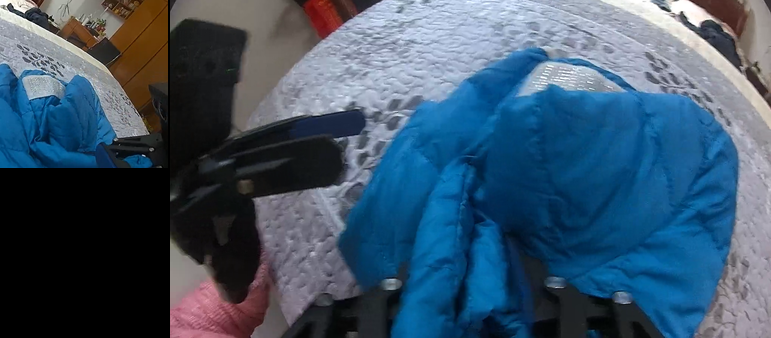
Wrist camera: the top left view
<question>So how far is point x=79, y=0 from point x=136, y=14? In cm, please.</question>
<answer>About 134.2 cm.</answer>
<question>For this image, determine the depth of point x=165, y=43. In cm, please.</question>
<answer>It's about 174.4 cm away.</answer>
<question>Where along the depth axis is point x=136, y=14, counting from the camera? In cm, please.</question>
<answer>About 210.4 cm.</answer>
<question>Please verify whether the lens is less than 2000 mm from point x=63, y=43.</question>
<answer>yes</answer>
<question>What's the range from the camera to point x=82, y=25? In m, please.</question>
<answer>It's 2.880 m away.</answer>
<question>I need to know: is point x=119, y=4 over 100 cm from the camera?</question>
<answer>yes</answer>
